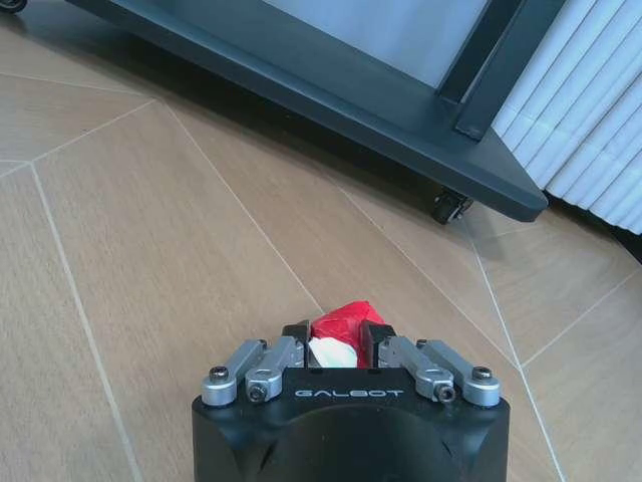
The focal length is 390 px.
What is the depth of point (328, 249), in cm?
34.2
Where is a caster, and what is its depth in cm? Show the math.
Pixel: (451, 205)
Endpoints: (437, 195), (461, 216)
Size in pixels = √((461 − 437)² + (216 − 195)²) = 32 px
True size ≈ 3.8 cm
Depth = focal length × true size ÷ size in pixels = 390 × 3.8 ÷ 32 = 46.3 cm
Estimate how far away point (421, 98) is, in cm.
58.8
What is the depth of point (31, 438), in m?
0.154
